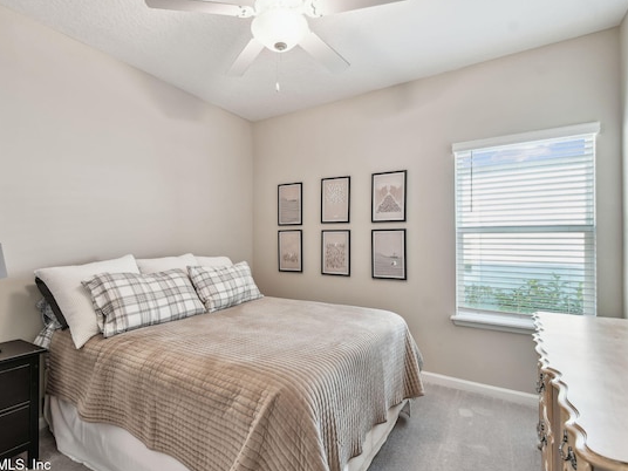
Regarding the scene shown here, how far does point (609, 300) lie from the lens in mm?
2452

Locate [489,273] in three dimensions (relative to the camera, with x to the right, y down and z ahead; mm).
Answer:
(1451, 317, 2884)

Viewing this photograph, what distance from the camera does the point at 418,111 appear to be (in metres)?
3.13

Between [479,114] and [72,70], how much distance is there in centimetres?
320

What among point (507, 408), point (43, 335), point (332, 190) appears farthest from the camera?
point (332, 190)

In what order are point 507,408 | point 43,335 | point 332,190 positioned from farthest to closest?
1. point 332,190
2. point 507,408
3. point 43,335

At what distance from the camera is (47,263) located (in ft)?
7.34

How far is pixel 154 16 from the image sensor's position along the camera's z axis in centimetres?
217

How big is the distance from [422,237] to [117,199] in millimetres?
2647

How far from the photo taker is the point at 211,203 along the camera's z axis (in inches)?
141

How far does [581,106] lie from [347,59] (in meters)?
1.74

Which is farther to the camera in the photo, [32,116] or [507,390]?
[507,390]

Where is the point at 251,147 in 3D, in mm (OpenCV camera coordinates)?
(-784, -1097, 4145)

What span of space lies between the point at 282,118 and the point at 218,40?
153 cm

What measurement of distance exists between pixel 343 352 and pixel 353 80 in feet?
8.06

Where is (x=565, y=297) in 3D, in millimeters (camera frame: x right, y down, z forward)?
(1856, 456, 2598)

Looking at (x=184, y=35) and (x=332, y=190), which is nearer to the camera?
(x=184, y=35)

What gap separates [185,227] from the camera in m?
3.28

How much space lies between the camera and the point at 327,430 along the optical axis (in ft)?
4.39

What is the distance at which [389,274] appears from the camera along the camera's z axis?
3.26m

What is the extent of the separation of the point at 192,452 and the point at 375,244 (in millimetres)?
2385

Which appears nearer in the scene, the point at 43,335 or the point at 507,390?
the point at 43,335

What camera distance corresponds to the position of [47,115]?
2.27 meters
